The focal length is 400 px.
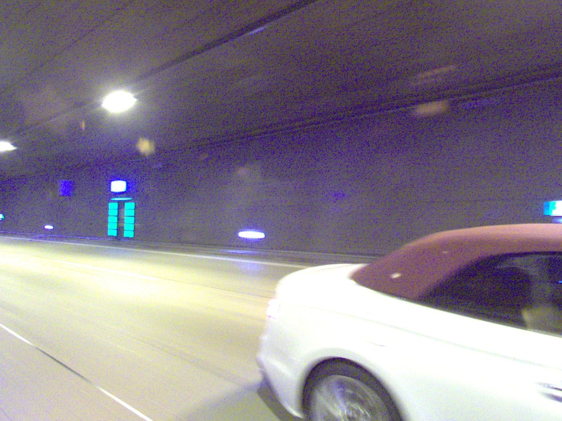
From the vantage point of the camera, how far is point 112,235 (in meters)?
21.9

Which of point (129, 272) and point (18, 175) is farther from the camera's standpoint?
point (18, 175)

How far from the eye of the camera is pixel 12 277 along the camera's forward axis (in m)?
10.4

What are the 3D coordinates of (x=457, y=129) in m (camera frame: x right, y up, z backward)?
(4.44, 1.97, -9.89)

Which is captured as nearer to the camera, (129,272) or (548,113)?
(548,113)

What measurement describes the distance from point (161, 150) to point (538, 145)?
1470 centimetres

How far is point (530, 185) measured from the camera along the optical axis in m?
8.74

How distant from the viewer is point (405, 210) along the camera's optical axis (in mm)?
10744

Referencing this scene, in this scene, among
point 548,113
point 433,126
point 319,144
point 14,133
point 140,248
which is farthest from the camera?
point 140,248

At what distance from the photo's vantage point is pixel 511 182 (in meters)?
9.04

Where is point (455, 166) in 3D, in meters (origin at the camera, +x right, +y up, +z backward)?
(4.36, 1.07, -9.88)

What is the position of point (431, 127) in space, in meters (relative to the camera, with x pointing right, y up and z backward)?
(3.96, 2.12, -10.37)

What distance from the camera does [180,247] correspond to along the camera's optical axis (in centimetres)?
1761

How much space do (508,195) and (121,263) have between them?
11612 millimetres

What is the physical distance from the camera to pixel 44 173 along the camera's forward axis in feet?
88.8

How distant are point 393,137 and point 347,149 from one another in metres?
1.54

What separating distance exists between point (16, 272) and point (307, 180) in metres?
8.91

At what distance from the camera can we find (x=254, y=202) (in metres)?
14.6

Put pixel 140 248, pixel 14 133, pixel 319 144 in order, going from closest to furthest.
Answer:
pixel 319 144 < pixel 14 133 < pixel 140 248

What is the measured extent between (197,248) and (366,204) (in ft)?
26.5

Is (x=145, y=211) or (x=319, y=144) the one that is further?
(x=145, y=211)

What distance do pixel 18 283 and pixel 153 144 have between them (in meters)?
9.37

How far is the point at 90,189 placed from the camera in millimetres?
23927
